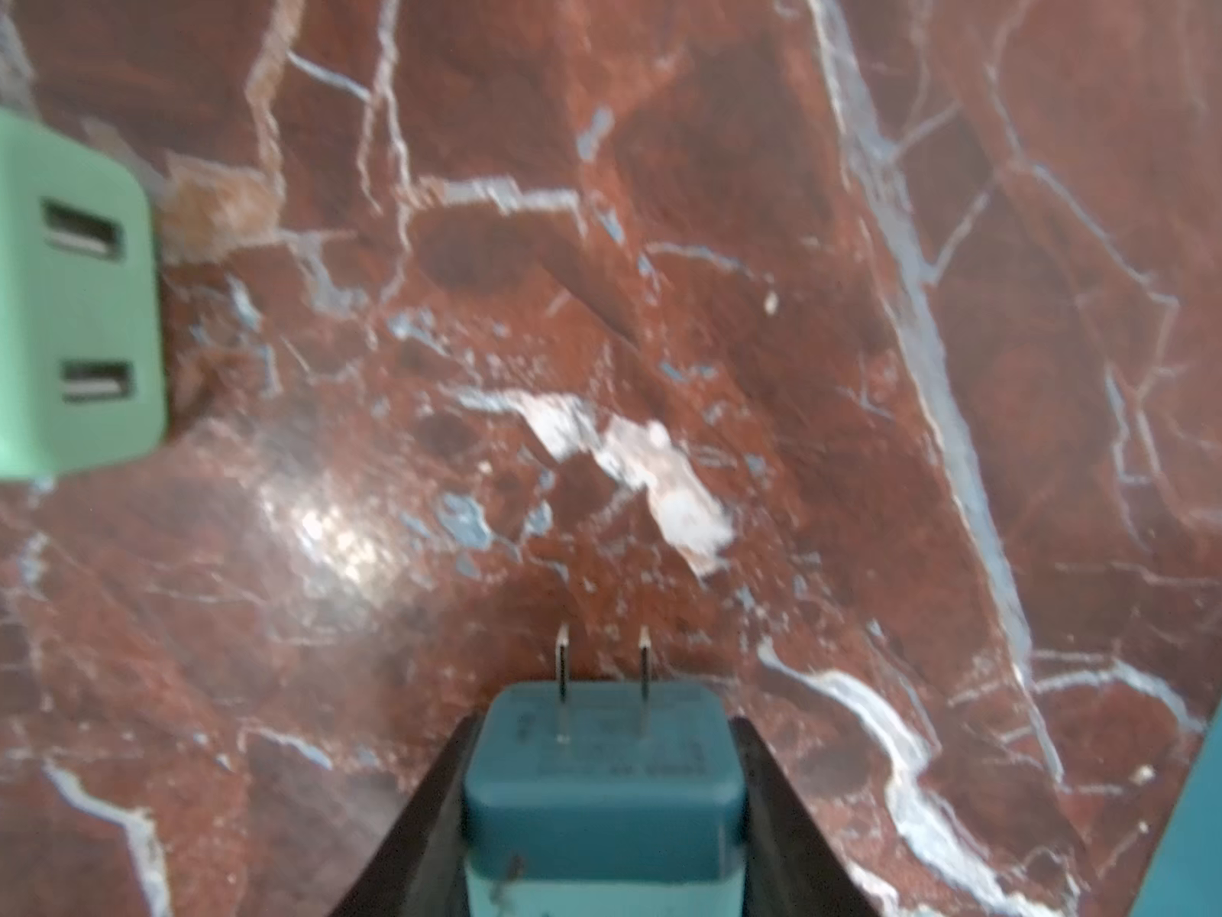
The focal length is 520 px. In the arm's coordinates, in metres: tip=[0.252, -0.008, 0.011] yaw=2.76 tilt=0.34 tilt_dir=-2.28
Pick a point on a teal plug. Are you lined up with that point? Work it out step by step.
Teal plug: pixel (600, 782)
Spot straight below the gripper: (608, 754)
Error right in the image ≈ -0.004 m
Error up in the image ≈ 0.012 m, after correcting for the viewing angle (in raw pixels, the point is below the landing spot)
Image right, in the arm's axes = (cos(yaw), sin(yaw)) = (cos(2.76), sin(2.76)) = (-0.928, 0.372)
Image up, in the arm's axes = (-sin(yaw), cos(yaw)) = (-0.372, -0.928)
Move = error right · image right + error up · image up = -0.004 · (-0.928, 0.372) + 0.012 · (-0.372, -0.928) = (-0.001, -0.013) m
Target = tip + move = (0.252, -0.008) + (-0.001, -0.013) = (0.251, -0.021) m
Distance to move = √((-0.001)² + (-0.013)²) = 0.013 m
Lined up (within 0.02 m)? 0.013 < 0.02, so yes
